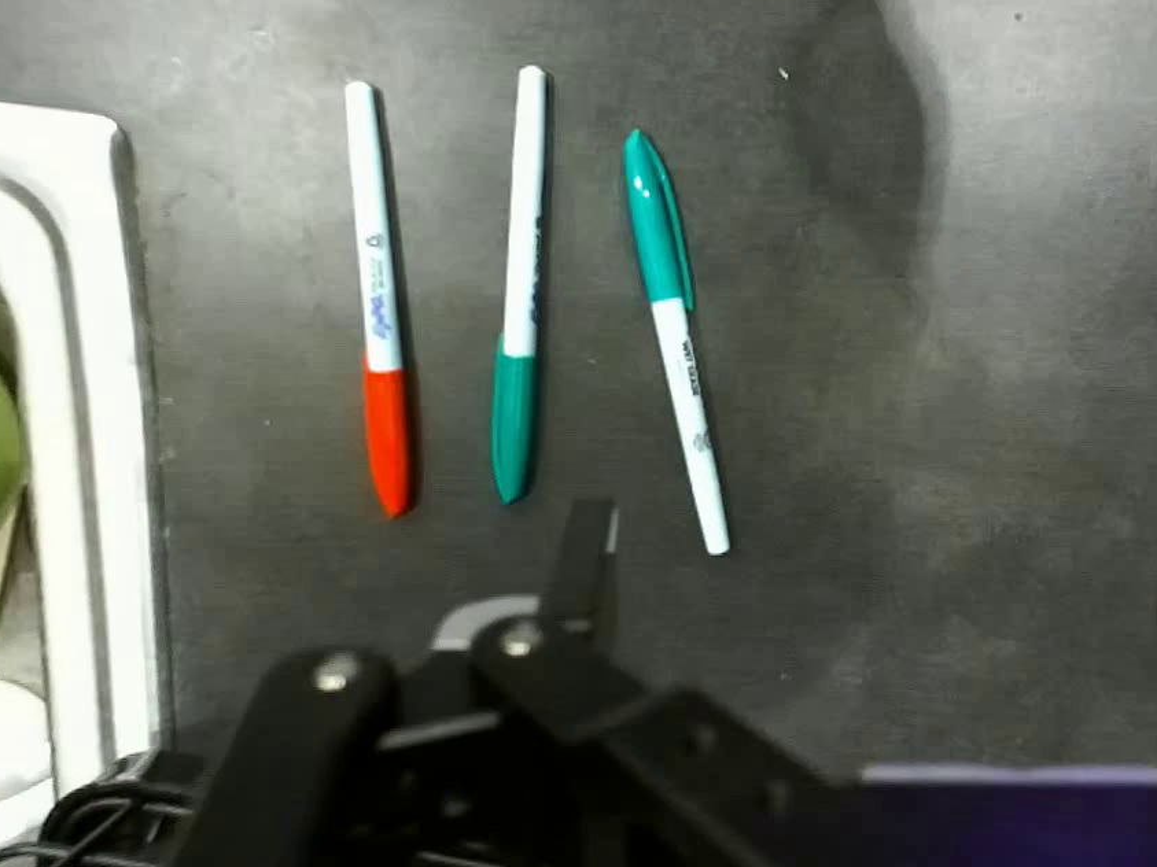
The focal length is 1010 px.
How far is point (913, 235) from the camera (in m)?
0.33
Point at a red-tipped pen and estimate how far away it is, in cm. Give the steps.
Position in the image: (379, 297)
Edge pixels: (364, 83), (392, 514)
Size in the image = √((392 − 364)² + (514 − 83)²) = 432 px
True size ≈ 14.2 cm
Distance from the camera = focal length × true size ÷ size in the image = 1010 × 14.2 ÷ 432 = 33.2 cm
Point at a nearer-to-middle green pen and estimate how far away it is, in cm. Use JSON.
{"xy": [677, 347], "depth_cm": 33.2}
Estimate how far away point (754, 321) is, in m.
0.34
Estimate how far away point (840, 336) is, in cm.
33.9
